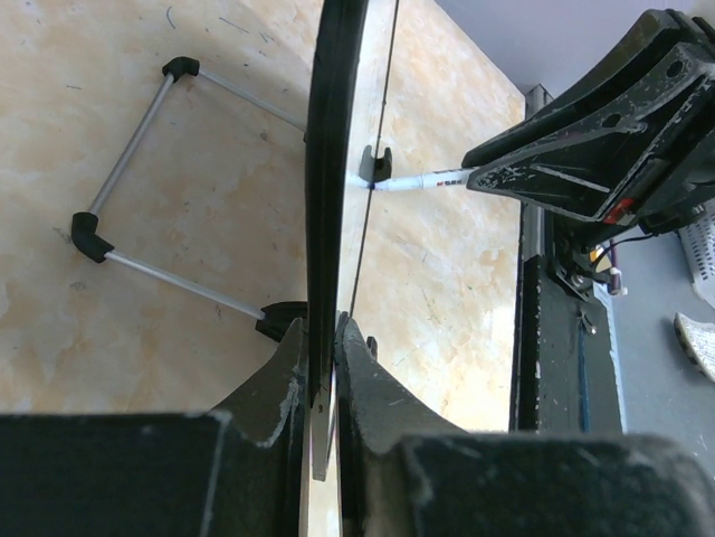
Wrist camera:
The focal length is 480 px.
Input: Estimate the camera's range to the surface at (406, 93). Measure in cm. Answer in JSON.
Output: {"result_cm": 48.8}
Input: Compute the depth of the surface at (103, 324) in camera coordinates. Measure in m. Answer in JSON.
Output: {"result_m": 0.209}
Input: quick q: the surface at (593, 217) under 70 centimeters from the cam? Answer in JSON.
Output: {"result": true}
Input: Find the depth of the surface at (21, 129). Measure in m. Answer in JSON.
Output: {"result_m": 0.221}
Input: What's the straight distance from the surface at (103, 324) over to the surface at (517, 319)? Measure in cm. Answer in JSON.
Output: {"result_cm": 34.7}
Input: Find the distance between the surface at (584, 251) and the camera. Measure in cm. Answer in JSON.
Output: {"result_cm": 55.6}
